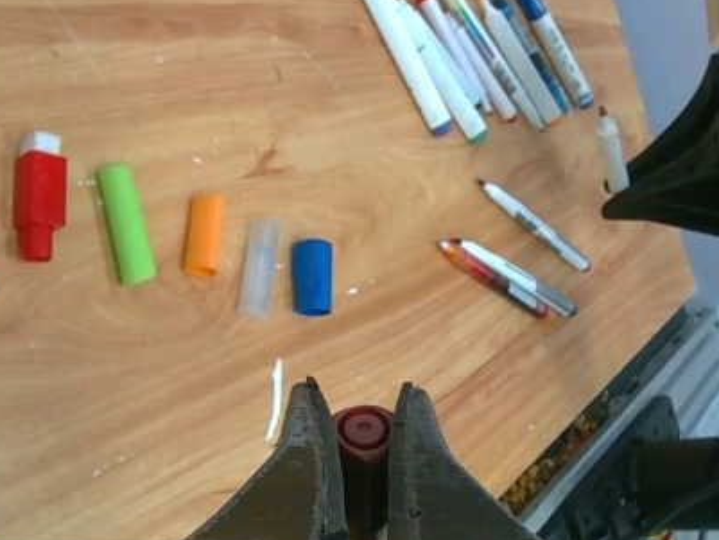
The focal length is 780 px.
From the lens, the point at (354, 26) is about 16 inches away.
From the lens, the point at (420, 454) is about 4 inches away.
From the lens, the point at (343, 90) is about 15 inches away.
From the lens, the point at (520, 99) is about 20 inches away.
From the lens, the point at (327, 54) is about 15 inches away.
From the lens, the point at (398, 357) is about 15 inches away.
